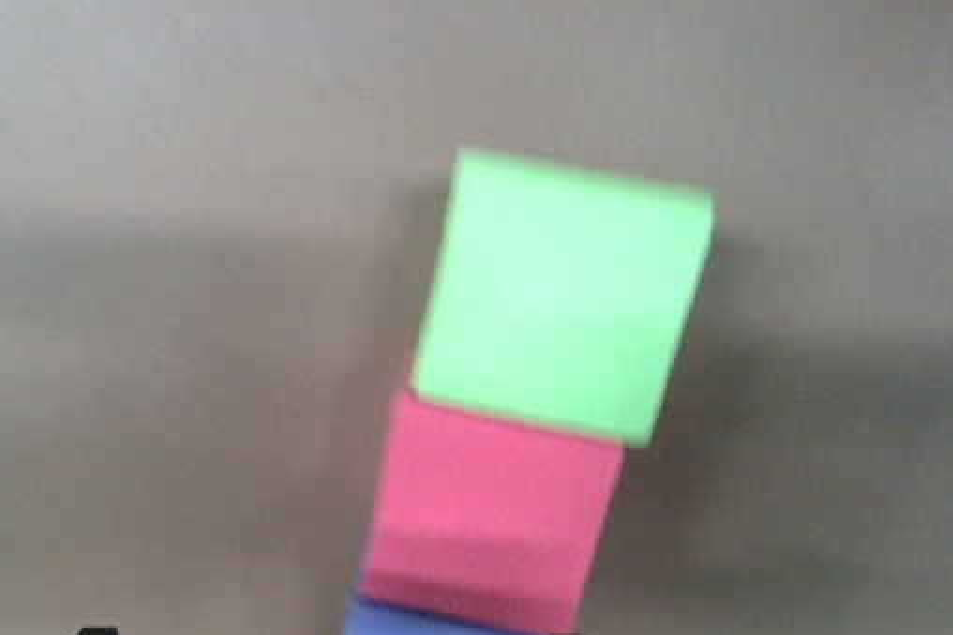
Q1. From what you can see on screen, is the green block at (568,266) up or down from the red block at (493,504)?
A1. up

Q2. Would you say the red block at (493,504) is wider than 2 centimeters?
A2. yes

